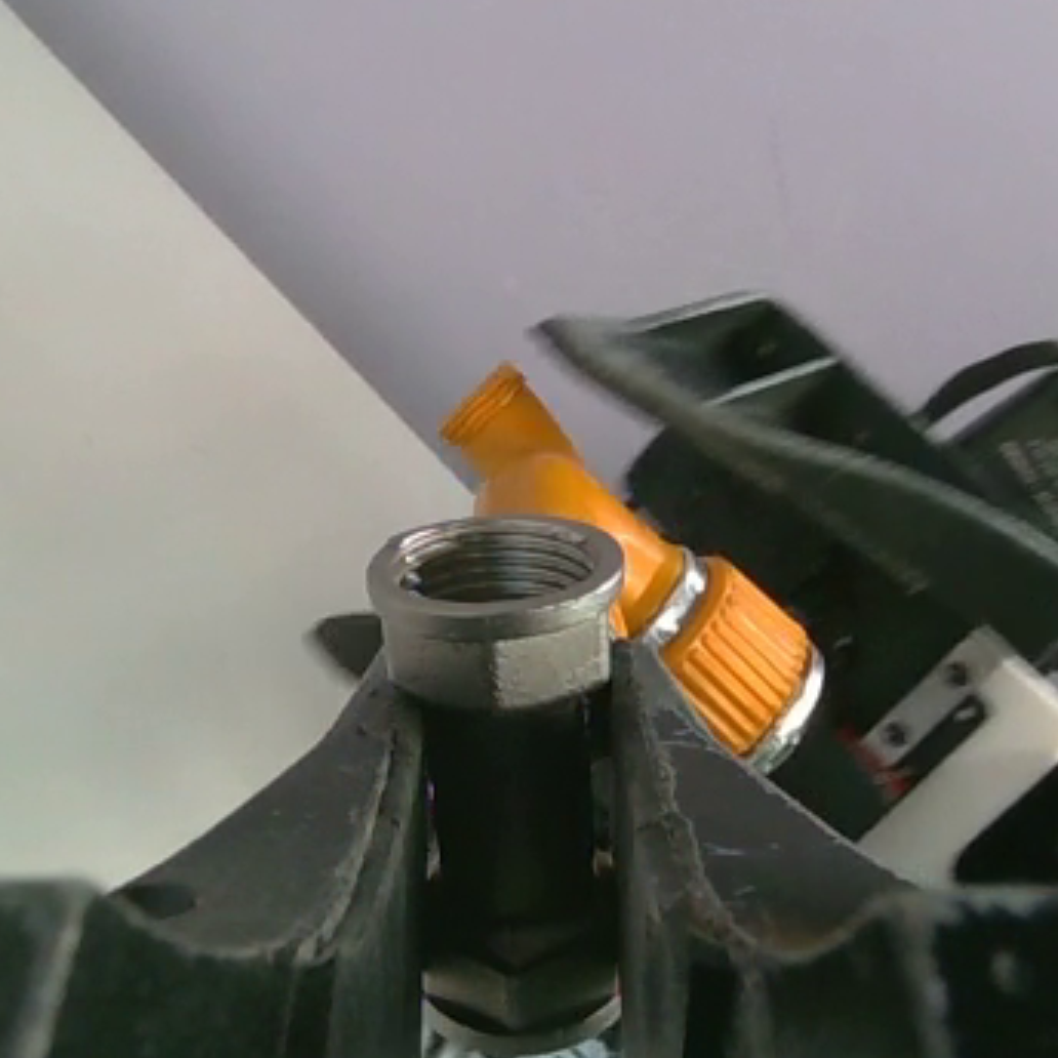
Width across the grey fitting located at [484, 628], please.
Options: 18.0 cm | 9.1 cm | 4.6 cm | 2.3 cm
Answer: 2.3 cm
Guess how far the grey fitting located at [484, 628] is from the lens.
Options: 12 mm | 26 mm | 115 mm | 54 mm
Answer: 115 mm
